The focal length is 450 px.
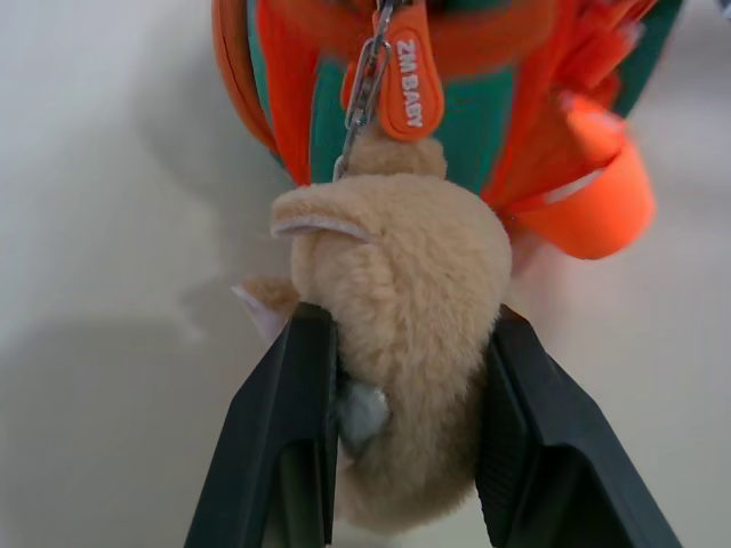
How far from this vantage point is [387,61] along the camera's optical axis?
0.09 meters

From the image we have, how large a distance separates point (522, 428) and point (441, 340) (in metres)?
0.02

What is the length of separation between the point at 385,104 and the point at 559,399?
0.06 meters

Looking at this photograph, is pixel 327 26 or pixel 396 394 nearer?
pixel 396 394

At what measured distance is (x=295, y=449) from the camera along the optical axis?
59 mm

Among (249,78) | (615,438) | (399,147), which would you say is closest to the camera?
(615,438)

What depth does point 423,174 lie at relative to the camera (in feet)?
0.31

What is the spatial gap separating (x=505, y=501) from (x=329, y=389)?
0.03 meters

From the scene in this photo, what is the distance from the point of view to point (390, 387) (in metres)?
0.07

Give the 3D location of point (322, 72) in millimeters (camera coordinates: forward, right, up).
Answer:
(106, -10, 48)

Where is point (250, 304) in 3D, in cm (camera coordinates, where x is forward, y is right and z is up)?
(10.6, -2.7, -0.7)

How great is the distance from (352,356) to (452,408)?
0.058 feet

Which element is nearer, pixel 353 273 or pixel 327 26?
pixel 353 273

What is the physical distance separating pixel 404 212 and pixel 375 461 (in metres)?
0.04

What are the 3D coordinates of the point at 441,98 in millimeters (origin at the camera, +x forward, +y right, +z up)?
(90, 15, 36)

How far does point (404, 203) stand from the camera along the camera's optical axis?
3.11 inches

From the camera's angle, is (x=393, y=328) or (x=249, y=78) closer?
(x=393, y=328)

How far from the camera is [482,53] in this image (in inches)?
3.75

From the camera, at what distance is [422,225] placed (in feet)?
0.25

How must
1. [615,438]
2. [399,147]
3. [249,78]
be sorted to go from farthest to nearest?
[249,78]
[399,147]
[615,438]

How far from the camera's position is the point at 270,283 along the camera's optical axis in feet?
0.36

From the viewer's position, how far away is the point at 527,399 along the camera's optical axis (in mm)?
62
